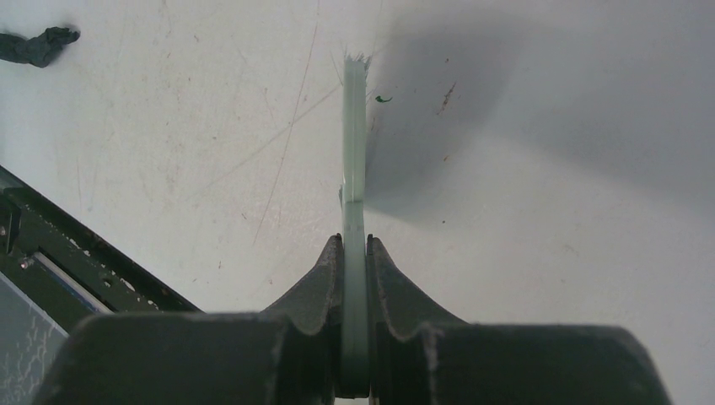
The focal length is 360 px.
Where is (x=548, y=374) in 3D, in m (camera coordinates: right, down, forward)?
(0.016, 0.015, 0.031)

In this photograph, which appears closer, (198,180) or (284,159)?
(284,159)

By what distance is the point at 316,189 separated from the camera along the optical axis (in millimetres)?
293

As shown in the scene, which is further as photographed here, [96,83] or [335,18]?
[96,83]

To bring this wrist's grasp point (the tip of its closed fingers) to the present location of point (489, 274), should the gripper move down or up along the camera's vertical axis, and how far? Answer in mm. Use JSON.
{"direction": "down", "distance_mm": 32}

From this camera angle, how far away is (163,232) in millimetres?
369

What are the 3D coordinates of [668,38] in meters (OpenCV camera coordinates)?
(0.169, -0.090, 0.197)

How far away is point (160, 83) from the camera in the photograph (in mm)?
346

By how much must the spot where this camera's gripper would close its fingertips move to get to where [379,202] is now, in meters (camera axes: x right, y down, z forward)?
(0.015, -0.017, 0.125)

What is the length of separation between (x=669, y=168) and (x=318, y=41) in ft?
0.800

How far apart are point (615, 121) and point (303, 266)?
24.2 centimetres

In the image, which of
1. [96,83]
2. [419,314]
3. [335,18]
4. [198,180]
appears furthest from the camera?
[96,83]

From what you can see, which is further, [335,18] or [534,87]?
[335,18]

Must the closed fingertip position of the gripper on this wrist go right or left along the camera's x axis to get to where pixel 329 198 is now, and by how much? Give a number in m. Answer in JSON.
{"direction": "left", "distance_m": 0.023}

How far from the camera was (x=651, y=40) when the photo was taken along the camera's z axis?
20.0 cm

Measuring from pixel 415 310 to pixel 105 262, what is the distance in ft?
1.490

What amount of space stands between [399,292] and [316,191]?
210mm

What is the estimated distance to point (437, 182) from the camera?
0.256m

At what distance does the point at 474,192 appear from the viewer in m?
0.247

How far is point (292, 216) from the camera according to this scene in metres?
0.305

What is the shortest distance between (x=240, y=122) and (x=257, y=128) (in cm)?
1.9

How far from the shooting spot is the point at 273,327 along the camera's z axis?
34 millimetres

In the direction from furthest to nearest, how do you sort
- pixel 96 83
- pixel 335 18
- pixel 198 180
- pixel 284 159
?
1. pixel 96 83
2. pixel 198 180
3. pixel 284 159
4. pixel 335 18

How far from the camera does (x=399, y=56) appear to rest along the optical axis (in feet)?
0.838

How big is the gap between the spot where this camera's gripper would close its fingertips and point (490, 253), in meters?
0.134

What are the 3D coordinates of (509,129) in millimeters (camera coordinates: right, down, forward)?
(96, -47, 233)

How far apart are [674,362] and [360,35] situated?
290mm
